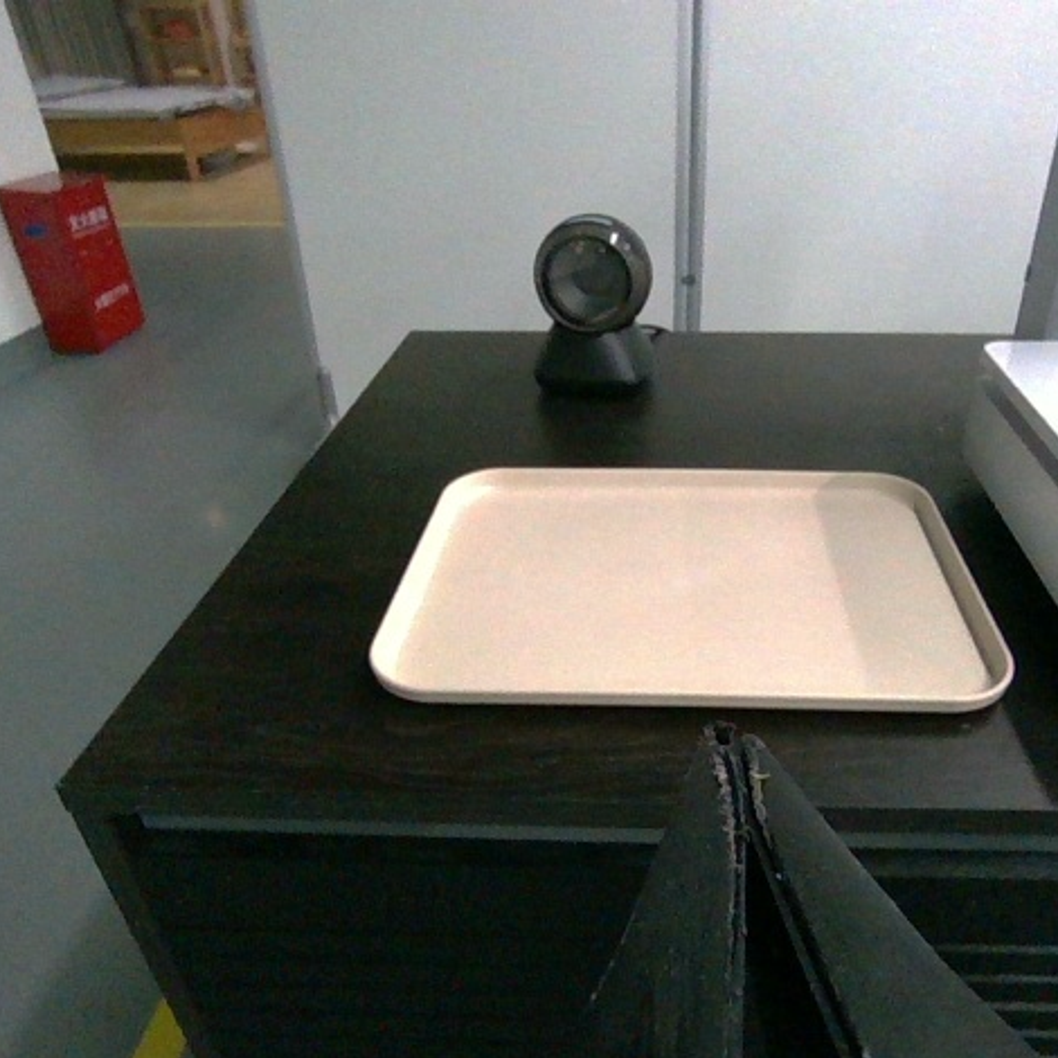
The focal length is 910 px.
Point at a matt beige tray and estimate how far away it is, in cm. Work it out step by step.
Pixel: (588, 586)
Endpoints: (400, 582), (977, 594)
Size in pixels = √((977 − 400)² + (594 − 582)²) = 577 px
True size ≈ 30.0 cm
Distance = focal length × true size ÷ size in pixels = 910 × 30.0 ÷ 577 = 47.3 cm
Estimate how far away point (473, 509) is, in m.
0.567
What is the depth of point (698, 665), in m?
0.437
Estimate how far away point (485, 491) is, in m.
0.583
